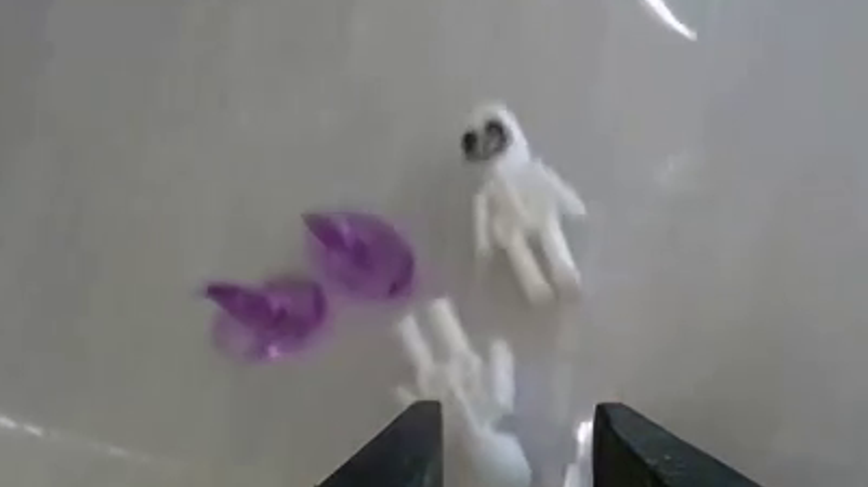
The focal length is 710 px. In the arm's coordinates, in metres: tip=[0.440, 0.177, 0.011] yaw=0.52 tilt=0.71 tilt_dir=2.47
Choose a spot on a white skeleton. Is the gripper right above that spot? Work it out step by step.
White skeleton: at (527, 198)
Spot straight below the gripper: (544, 448)
Error right in the picture: about 0.001 m
Error up in the picture: about 0.041 m
Picture right, in the arm's axes = (cos(yaw), sin(yaw)) = (cos(0.52), sin(0.52)) = (0.868, 0.497)
Picture up, in the arm's axes = (-sin(yaw), cos(yaw)) = (-0.497, 0.868)
Move = error right * picture right + error up * picture up = 0.001 * (0.868, 0.497) + 0.041 * (-0.497, 0.868) = (-0.020, 0.036) m
Target = tip + move = (0.440, 0.177) + (-0.020, 0.036) = (0.420, 0.213) m
Length of the move = sqrt((-0.020)^2 + 0.036^2) = 0.041 m
Lined up (within 0.02 m)? 0.041 >= 0.02, so no
